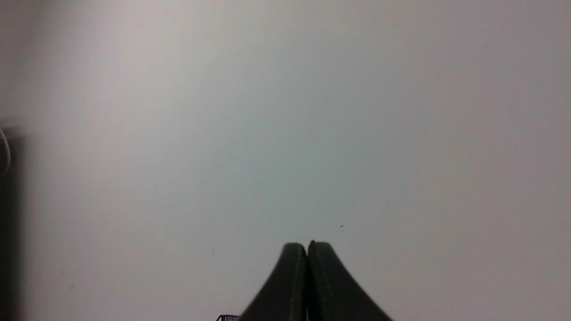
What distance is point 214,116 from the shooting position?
0.32 metres

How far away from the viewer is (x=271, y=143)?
30.9 centimetres

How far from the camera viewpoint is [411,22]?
30.8 centimetres

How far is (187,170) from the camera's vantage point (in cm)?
31.2

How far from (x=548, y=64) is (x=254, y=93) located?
217mm

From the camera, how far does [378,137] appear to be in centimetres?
30.2

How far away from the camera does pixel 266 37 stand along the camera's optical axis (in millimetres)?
318

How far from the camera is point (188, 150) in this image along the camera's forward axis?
12.36 inches

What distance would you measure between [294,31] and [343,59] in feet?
0.15

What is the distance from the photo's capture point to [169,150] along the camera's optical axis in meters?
0.32

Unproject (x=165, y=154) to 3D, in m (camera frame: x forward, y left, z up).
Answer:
(0.315, 0.100, 0.010)

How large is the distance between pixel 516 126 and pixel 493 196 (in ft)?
0.17

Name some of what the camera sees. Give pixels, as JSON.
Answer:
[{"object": "rack", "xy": [227, 318]}]

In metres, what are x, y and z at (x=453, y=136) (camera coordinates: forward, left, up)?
(0.297, -0.117, 0.023)
